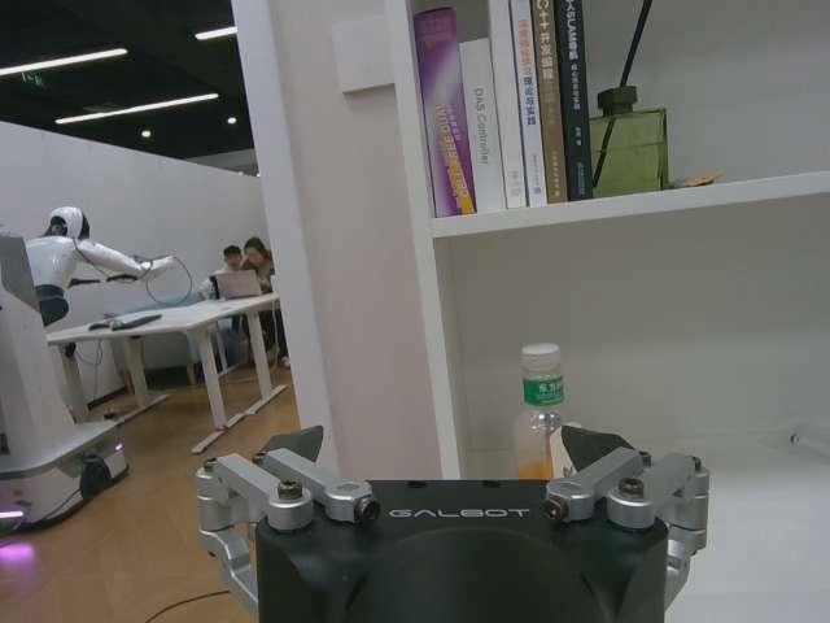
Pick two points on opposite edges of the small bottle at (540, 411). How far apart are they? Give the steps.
True size ≈ 3.6 cm
Edge pixels: (524, 410), (560, 413)
Size in pixels = sqrt((560 - 524)^2 + (413 - 410)^2) = 36 px
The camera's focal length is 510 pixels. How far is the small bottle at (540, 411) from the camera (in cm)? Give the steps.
Depth = focal length * true size / size in pixels = 510 * 3.6 / 36 = 51.0 cm
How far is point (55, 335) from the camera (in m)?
3.053
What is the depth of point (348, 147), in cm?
72.5
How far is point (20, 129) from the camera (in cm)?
367.4
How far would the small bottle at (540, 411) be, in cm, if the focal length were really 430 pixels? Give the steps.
Depth = focal length * true size / size in pixels = 430 * 3.6 / 36 = 43.0 cm
